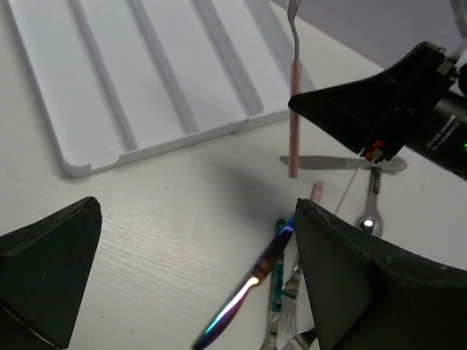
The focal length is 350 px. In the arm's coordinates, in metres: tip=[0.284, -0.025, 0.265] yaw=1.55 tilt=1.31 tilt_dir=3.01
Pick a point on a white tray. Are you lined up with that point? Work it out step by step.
White tray: at (155, 60)
Spot straight below the gripper: (112, 271)
Error right in the image ≈ 0.024 m
Error up in the image ≈ 0.279 m
Image right, in the arm's axes = (cos(yaw), sin(yaw)) = (cos(1.55), sin(1.55)) = (0.021, 1.000)
Image up, in the arm's axes = (-sin(yaw), cos(yaw)) = (-1.000, 0.021)
Move = error right · image right + error up · image up = 0.024 · (0.021, 1.000) + 0.279 · (-1.000, 0.021) = (-0.278, 0.030) m
Goal = tip + move = (0.284, -0.025) + (-0.278, 0.030) = (0.006, 0.005) m
Distance to move = √((-0.278)² + 0.030²) = 0.280 m
Lined up (within 0.02 m)? 0.280 ≥ 0.02, so no
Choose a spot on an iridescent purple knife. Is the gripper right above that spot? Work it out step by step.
Iridescent purple knife: at (266, 261)
Spot straight below the gripper: (112, 271)
Error right in the image ≈ 0.180 m
Error up in the image ≈ 0.020 m
Image right, in the arm's axes = (cos(yaw), sin(yaw)) = (cos(1.55), sin(1.55)) = (0.021, 1.000)
Image up, in the arm's axes = (-sin(yaw), cos(yaw)) = (-1.000, 0.021)
Move = error right · image right + error up · image up = 0.180 · (0.021, 1.000) + 0.020 · (-1.000, 0.021) = (-0.016, 0.180) m
Goal = tip + move = (0.284, -0.025) + (-0.016, 0.180) = (0.268, 0.155) m
Distance to move = √((-0.016)² + 0.180²) = 0.181 m
Lined up (within 0.02 m)? 0.181 ≥ 0.02, so no
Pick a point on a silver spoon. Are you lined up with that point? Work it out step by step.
Silver spoon: at (369, 221)
Spot straight below the gripper: (112, 271)
Error right in the image ≈ 0.359 m
Error up in the image ≈ 0.087 m
Image right, in the arm's axes = (cos(yaw), sin(yaw)) = (cos(1.55), sin(1.55)) = (0.021, 1.000)
Image up, in the arm's axes = (-sin(yaw), cos(yaw)) = (-1.000, 0.021)
Move = error right · image right + error up · image up = 0.359 · (0.021, 1.000) + 0.087 · (-1.000, 0.021) = (-0.079, 0.361) m
Goal = tip + move = (0.284, -0.025) + (-0.079, 0.361) = (0.205, 0.336) m
Distance to move = √((-0.079)² + 0.361²) = 0.370 m
Lined up (within 0.02 m)? 0.370 ≥ 0.02, so no
